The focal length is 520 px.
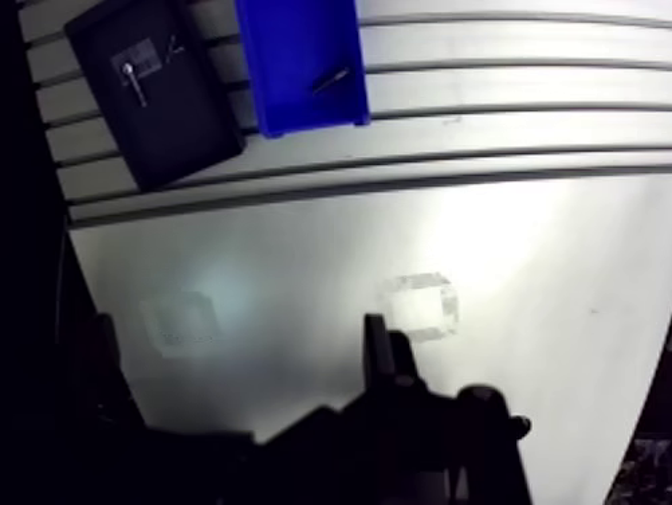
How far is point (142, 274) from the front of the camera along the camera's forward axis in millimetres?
596

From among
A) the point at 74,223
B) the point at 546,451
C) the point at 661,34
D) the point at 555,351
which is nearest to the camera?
the point at 661,34

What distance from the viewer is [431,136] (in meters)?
0.531

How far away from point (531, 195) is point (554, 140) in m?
0.068

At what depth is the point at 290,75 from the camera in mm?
501

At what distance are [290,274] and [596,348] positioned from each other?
1.424 ft

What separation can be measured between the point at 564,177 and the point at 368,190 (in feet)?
0.738

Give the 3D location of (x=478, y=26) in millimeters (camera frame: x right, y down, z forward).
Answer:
(145, -231, 475)

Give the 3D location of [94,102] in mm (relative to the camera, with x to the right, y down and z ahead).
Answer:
(-268, -168, 511)

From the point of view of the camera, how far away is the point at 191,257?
1.921 ft

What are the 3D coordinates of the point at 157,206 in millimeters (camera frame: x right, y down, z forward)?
(-206, -54, 570)

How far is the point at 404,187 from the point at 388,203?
0.025 m

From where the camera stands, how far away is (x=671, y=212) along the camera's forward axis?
551 mm

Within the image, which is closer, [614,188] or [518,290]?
[614,188]

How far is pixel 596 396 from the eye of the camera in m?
0.690

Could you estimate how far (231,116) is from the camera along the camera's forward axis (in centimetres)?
50.4

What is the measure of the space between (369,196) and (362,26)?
18.2cm

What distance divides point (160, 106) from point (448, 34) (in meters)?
0.309

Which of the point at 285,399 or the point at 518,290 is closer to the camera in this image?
the point at 518,290

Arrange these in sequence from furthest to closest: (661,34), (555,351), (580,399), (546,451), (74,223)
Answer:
(546,451), (580,399), (555,351), (74,223), (661,34)

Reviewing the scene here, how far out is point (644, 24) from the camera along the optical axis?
0.466 m

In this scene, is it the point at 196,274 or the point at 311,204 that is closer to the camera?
the point at 311,204

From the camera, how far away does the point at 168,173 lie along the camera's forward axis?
54.0 centimetres
